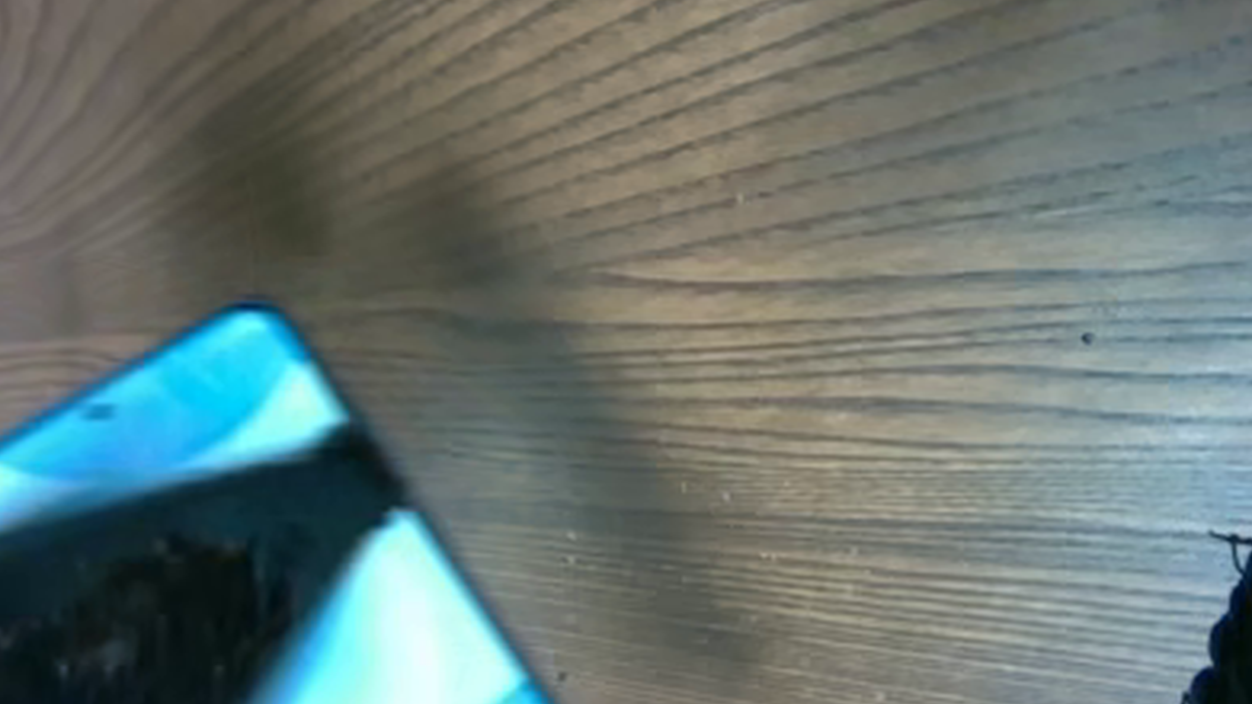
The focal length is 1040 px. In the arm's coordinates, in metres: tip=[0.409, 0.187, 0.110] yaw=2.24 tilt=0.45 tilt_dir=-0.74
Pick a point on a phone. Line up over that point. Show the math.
Phone: at (398, 702)
Where the gripper would land: (1032, 131)
Offset right in the image ≈ -0.093 m
Offset up in the image ≈ -0.111 m
Image right, in the arm's axes = (cos(yaw), sin(yaw)) = (cos(2.24), sin(2.24)) = (-0.620, 0.784)
Image up, in the arm's axes = (-sin(yaw), cos(yaw)) = (-0.784, -0.620)
Move = offset right · image right + offset up · image up = -0.093 · (-0.620, 0.784) + (-0.111) · (-0.784, -0.620) = (0.145, -0.004) m
New position = tip + move = (0.409, 0.187) + (0.145, -0.004) = (0.554, 0.183) m
Length of the move = √(0.145² + (-0.004)²) = 0.145 m
Lined up before the move (within 0.02 m)? 0.145 ≥ 0.02, so no
